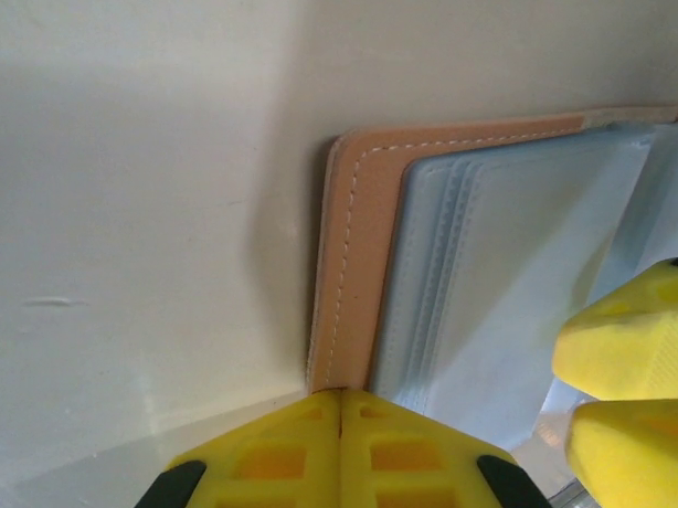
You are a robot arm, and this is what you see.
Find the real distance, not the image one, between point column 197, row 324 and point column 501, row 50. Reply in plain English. I'd say 0.069 meters.
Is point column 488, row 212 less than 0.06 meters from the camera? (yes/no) No.
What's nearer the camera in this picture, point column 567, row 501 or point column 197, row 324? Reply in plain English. Point column 197, row 324 is in front.
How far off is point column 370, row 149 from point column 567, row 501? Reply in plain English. roughly 0.297 meters
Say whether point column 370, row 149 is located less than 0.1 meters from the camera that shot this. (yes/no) Yes.
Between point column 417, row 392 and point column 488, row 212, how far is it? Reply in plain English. Best guess: 0.042 meters.
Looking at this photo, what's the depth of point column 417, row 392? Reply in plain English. 0.093 meters or so.
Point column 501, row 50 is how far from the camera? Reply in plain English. The camera is 0.074 meters from point column 501, row 50.
